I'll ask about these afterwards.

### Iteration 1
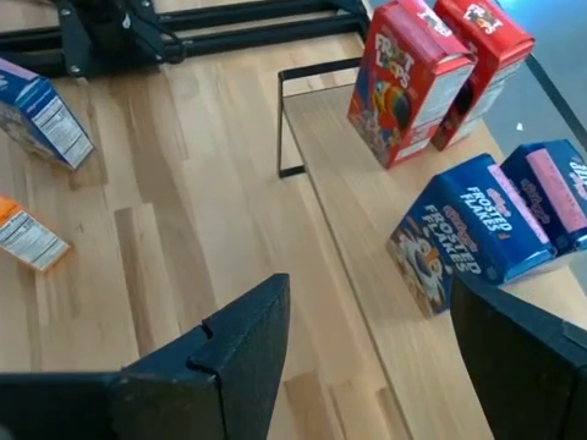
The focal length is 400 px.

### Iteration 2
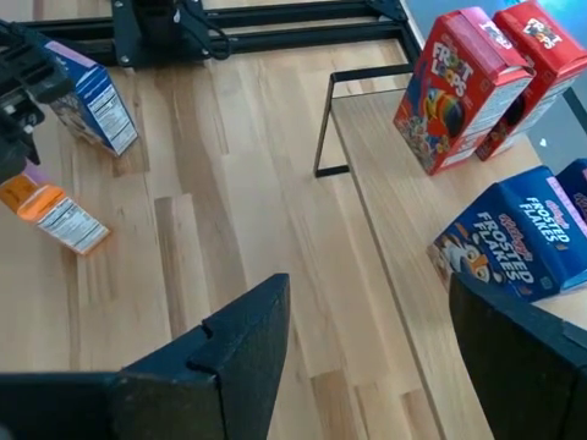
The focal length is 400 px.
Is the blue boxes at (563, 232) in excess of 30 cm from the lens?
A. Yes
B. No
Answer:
B
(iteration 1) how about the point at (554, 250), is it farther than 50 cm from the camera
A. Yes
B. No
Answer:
B
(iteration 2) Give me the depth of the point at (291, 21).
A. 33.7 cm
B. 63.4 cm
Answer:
B
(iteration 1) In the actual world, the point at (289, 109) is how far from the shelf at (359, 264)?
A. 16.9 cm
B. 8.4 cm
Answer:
A
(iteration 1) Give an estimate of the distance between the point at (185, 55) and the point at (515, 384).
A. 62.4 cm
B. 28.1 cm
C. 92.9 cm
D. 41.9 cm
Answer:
A
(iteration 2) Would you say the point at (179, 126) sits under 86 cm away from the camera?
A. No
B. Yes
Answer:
B
